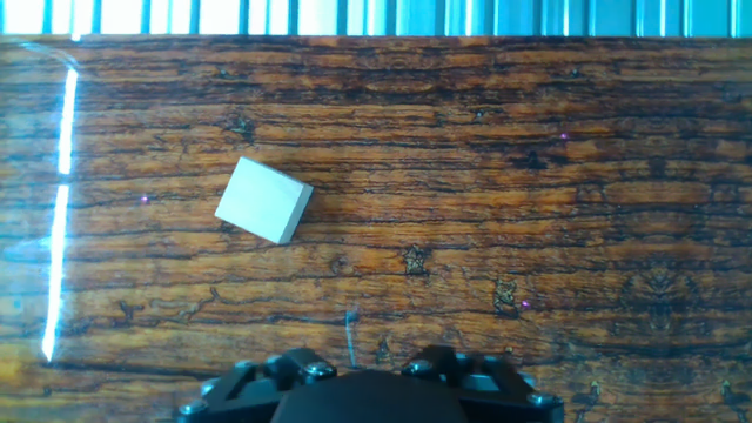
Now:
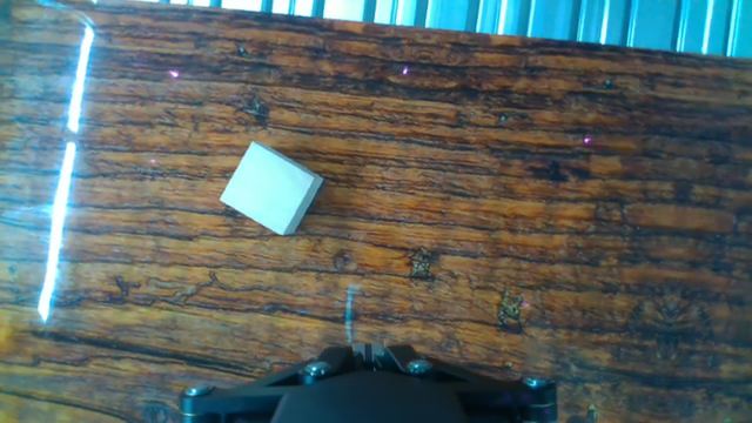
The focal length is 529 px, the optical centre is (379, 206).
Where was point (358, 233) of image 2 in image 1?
[352, 236]
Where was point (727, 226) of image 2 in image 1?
[704, 196]
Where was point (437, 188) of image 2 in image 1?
[423, 186]
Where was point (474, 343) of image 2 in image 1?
[473, 332]
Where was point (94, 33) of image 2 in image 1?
[76, 69]
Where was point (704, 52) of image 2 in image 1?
[662, 34]
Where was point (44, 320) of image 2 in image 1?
[51, 350]
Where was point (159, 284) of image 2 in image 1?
[162, 305]
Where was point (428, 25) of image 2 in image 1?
[399, 33]
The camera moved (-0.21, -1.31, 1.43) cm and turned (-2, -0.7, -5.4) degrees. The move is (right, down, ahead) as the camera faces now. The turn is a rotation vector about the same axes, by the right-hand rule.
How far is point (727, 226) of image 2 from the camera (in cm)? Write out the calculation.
Same point in image 1: (704, 196)
Lens distortion: small
With the camera's turn undone = (704, 196) rotated by (2, 0.7, 5.4) degrees = (713, 209)
Disparity in y = 209 - 226 = -17 px
Pixels from centre = 209 - 206 = 3 px
Depth = (focal length * move down - pixels from centre * move ahead) / disparity = (529 * (-1.31) - 3 * 1.43) / (-17) = (-692.99 - 4.29) / (-17) = -697.28 / (-17) = 41.0 cm
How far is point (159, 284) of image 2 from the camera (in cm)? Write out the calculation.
Same point in image 1: (162, 305)
Lens distortion: small
With the camera's turn undone = (162, 305) rotated by (2, 0.7, 5.4) degrees = (163, 265)
Disparity in y = 265 - 284 = -19 px
Pixels from centre = 265 - 206 = 59 px
Depth = (focal length * move down - pixels from centre * move ahead) / disparity = (529 * (-1.31) - 59 * 1.43) / (-19) = (-692.99 - 84.37) / (-19) = -777.36 / (-19) = 40.9 cm
